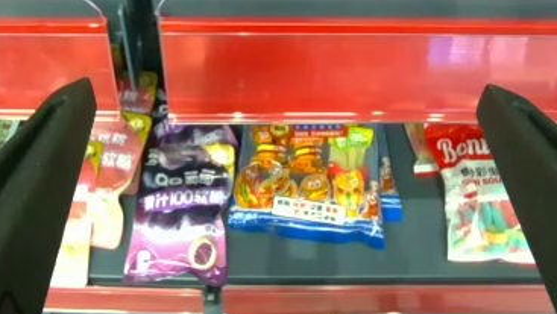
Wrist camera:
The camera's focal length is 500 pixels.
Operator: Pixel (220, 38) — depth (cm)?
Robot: 16.6
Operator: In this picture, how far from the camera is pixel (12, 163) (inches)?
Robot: 3.6
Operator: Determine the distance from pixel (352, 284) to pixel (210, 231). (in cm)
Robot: 15.5
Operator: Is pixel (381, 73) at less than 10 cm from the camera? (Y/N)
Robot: N
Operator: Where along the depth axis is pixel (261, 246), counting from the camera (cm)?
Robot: 52.8
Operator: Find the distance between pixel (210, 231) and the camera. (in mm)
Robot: 525
